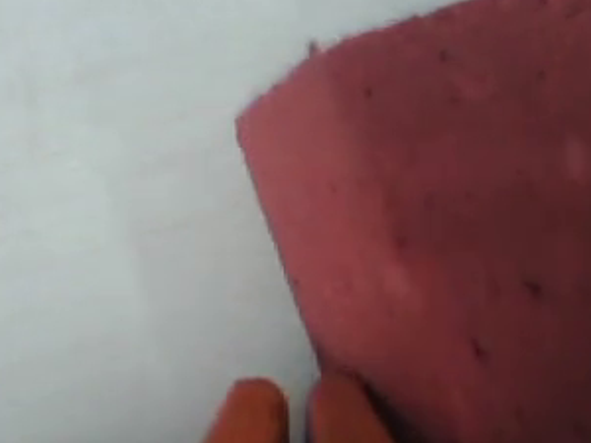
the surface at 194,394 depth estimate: 5.7 inches.
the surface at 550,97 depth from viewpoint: 4.1 inches.
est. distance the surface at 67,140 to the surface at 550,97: 2.8 inches.
